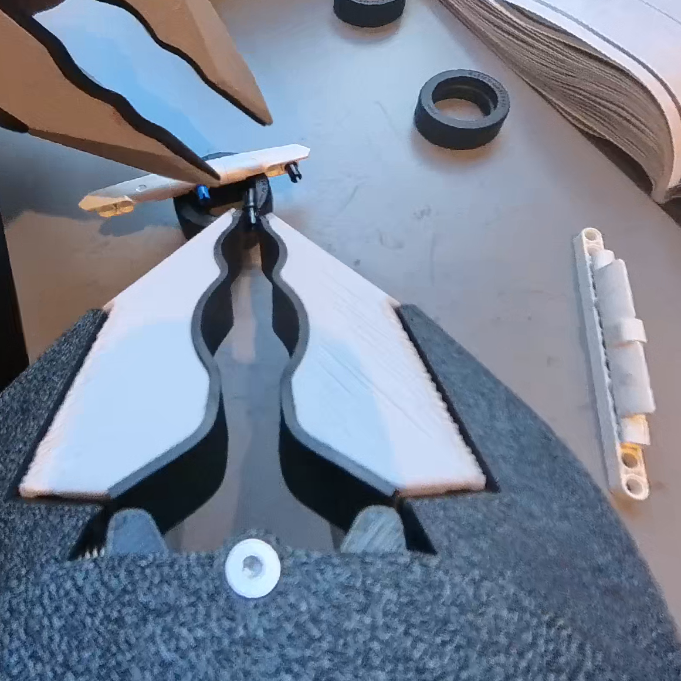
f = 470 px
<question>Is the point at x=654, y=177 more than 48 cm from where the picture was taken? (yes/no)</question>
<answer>no</answer>
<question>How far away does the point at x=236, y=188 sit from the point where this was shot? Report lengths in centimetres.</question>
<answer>19.4</answer>
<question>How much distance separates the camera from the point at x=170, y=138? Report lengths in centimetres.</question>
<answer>14.4</answer>
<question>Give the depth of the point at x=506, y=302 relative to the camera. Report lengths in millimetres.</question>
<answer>208</answer>
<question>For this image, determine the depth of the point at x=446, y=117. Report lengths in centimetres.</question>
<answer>22.2</answer>
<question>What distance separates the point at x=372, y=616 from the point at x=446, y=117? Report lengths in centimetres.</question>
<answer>22.1</answer>
